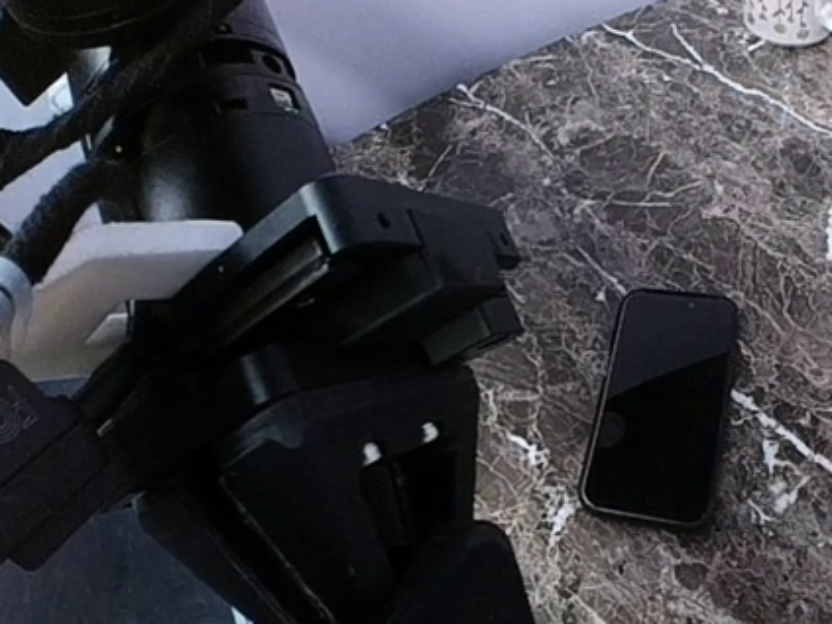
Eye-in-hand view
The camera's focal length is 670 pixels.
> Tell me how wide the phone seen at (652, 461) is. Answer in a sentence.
The real width of the phone seen at (652, 461) is roughly 7.2cm.
